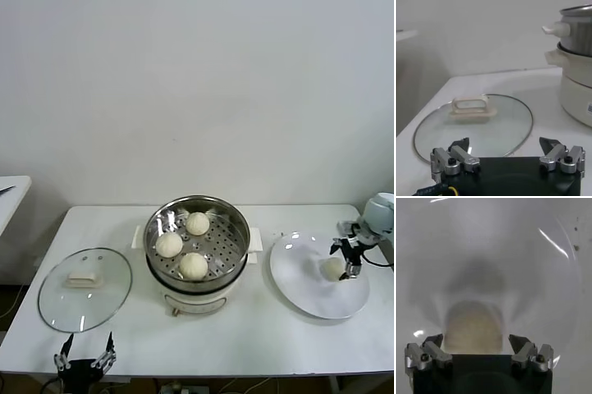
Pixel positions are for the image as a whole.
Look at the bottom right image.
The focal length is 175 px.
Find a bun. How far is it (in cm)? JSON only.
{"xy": [472, 327], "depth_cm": 24.3}
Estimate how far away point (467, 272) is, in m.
0.246
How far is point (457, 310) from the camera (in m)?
0.244
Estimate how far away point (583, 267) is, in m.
0.273
